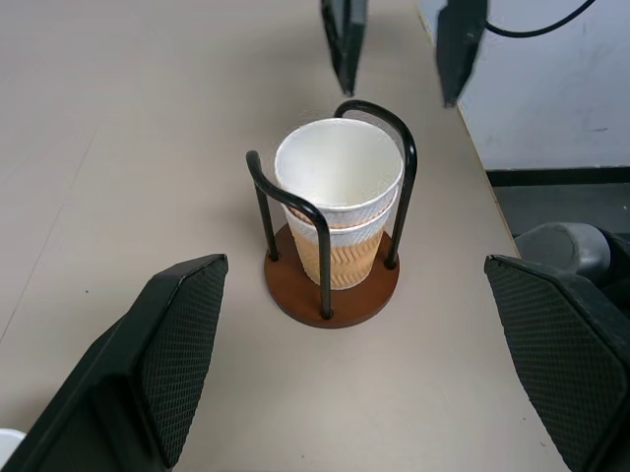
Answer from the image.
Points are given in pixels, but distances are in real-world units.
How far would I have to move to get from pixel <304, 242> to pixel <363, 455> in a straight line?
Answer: approx. 13.8 cm
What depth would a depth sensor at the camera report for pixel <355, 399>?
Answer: approx. 25.7 cm
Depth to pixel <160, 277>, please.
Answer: approx. 7.8 cm
